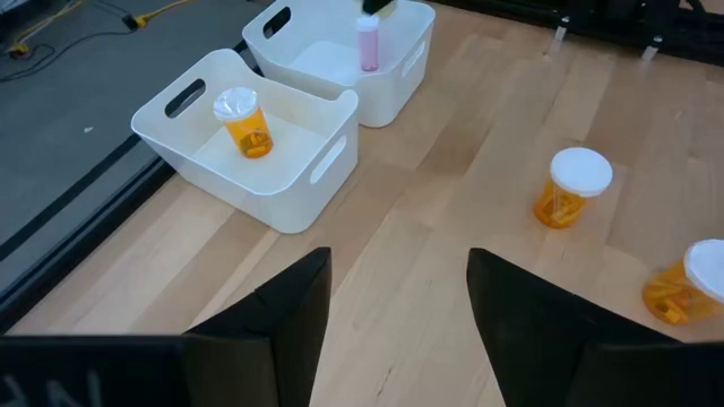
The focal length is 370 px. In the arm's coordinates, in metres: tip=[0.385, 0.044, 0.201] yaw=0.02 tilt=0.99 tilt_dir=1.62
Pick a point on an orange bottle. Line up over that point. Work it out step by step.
Orange bottle: pixel (582, 173)
Spot straight below the gripper: (391, 396)
Error right in the image ≈ 0.159 m
Error up in the image ≈ 0.147 m
Image right, in the arm's axes = (cos(yaw), sin(yaw)) = (cos(0.02), sin(0.02)) = (1.000, 0.020)
Image up, in the arm's axes = (-sin(yaw), cos(yaw)) = (-0.020, 1.000)
Move = error right × image right + error up × image up = 0.159 × (1.000, 0.020) + 0.147 × (-0.020, 1.000) = (0.156, 0.150) m
Target = tip + move = (0.385, 0.044) + (0.156, 0.150) = (0.541, 0.194) m
Distance to move = √(0.156² + 0.150²) = 0.216 m
Lined up to begin with (within 0.02 m)? 0.216 ≥ 0.02, so no
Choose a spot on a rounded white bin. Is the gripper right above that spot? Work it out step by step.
Rounded white bin: pixel (265, 182)
Spot straight below the gripper: (391, 396)
Error right in the image ≈ -0.127 m
Error up in the image ≈ 0.209 m
Image right, in the arm's axes = (cos(yaw), sin(yaw)) = (cos(0.02), sin(0.02)) = (1.000, 0.020)
Image up, in the arm's axes = (-sin(yaw), cos(yaw)) = (-0.020, 1.000)
Move = error right × image right + error up × image up = -0.127 × (1.000, 0.020) + 0.209 × (-0.020, 1.000) = (-0.131, 0.206) m
Target = tip + move = (0.385, 0.044) + (-0.131, 0.206) = (0.254, 0.250) m
Distance to move = √((-0.131)² + 0.206²) = 0.244 m
Lined up (within 0.02 m)? 0.244 ≥ 0.02, so no
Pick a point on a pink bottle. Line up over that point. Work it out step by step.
Pink bottle: pixel (368, 23)
Spot straight below the gripper: (391, 396)
Error right in the image ≈ -0.012 m
Error up in the image ≈ 0.389 m
Image right, in the arm's axes = (cos(yaw), sin(yaw)) = (cos(0.02), sin(0.02)) = (1.000, 0.020)
Image up, in the arm's axes = (-sin(yaw), cos(yaw)) = (-0.020, 1.000)
Move = error right × image right + error up × image up = -0.012 × (1.000, 0.020) + 0.389 × (-0.020, 1.000) = (-0.020, 0.389) m
Target = tip + move = (0.385, 0.044) + (-0.020, 0.389) = (0.365, 0.433) m
Distance to move = √((-0.020)² + 0.389²) = 0.390 m
Lined up to begin with (within 0.02 m)? 0.390 ≥ 0.02, so no
